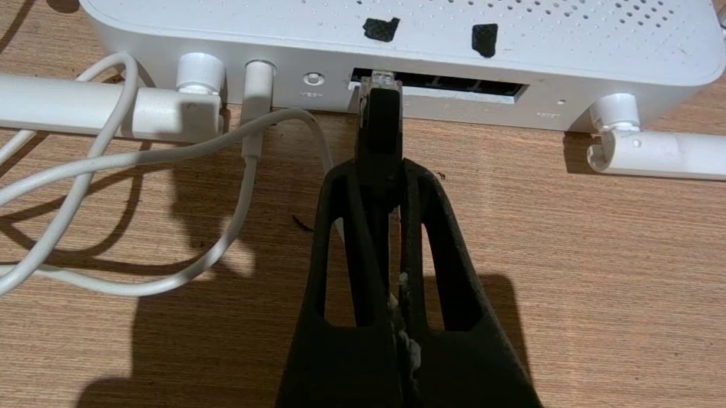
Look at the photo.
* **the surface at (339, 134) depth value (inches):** 6.6
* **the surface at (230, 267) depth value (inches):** 5.8
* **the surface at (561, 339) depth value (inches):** 6.4
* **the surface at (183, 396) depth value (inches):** 5.2
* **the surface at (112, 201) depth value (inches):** 5.9
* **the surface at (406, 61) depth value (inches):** 5.6
